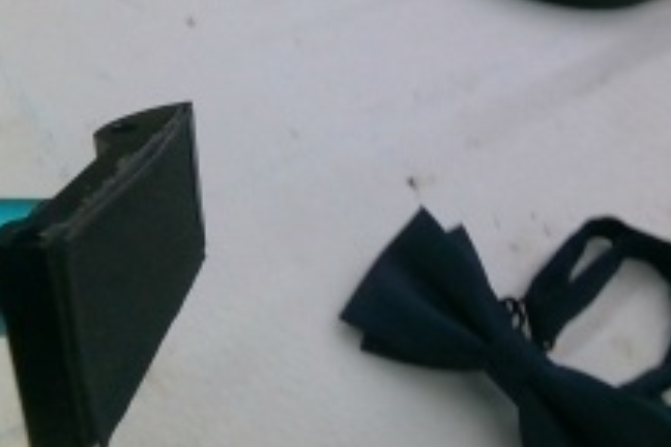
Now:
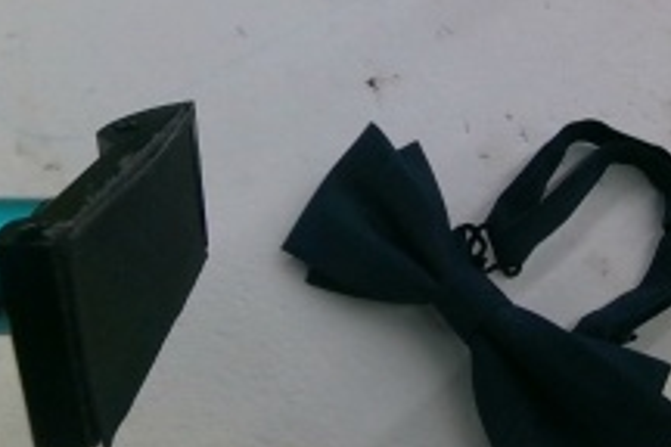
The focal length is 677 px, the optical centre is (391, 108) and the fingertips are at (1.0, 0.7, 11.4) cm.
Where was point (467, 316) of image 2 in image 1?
[515, 371]
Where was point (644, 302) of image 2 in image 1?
[668, 373]
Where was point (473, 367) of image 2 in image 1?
[521, 421]
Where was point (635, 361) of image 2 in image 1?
[669, 411]
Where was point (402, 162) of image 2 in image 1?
[452, 241]
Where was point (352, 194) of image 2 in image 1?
[405, 269]
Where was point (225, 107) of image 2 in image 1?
[282, 196]
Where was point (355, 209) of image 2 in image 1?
[408, 282]
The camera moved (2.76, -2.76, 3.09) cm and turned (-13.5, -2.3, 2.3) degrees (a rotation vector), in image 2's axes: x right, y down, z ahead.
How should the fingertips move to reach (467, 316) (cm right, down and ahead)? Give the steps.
Match in image 1: (515, 371)
Lens distortion: small
With the camera's turn undone = (515, 371) rotated by (13.5, 2.3, -2.3) degrees = (542, 196)
Disparity in y = 196 - 316 = -120 px
Pixels from centre = 196 - 108 = 88 px
Depth = (focal length * move down - pixels from centre * move ahead) / disparity = (677 * (-2.76) - 88 * 3.09) / (-120) = (-1868.52 - 271.92) / (-120) = -2140.44 / (-120) = 17.8 cm
Right of the camera = (x - centre x) * depth / focal length = (467 - 391) * 17.8 / 677 = 2.0 cm
Down from the camera = (y - centre y) * depth / focal length = (316 - 108) * 17.8 / 677 = 5.5 cm
Offset = (right, down, depth) - fingertips = (2.0, 5.5, 17.8) - (1.0, 0.7, 11.4) = (1.0, 4.8, 6.4) cm
If I closed now, would that point be between the fingertips? no
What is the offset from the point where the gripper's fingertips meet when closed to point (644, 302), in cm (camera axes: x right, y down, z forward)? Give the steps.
Match in image 1: (668, 373)
Lens distortion: small
With the camera's turn undone = (668, 373) rotated by (13.5, 2.3, -2.3) degrees = (690, 193)
Disparity in y = 193 - 302 = -109 px
Pixels from centre = 193 - 108 = 85 px
Depth = (focal length * move down - pixels from centre * move ahead) / disparity = (677 * (-2.76) - 85 * 3.09) / (-109) = (-1868.52 - 262.65) / (-109) = -2131.17 / (-109) = 19.6 cm
Right of the camera = (x - centre x) * depth / focal length = (644 - 391) * 19.6 / 677 = 7.3 cm
Down from the camera = (y - centre y) * depth / focal length = (302 - 108) * 19.6 / 677 = 5.6 cm
Offset = (right, down, depth) - fingertips = (7.3, 5.6, 19.6) - (1.0, 0.7, 11.4) = (6.3, 4.9, 8.2) cm
If I closed now, would that point be between the fingertips? no
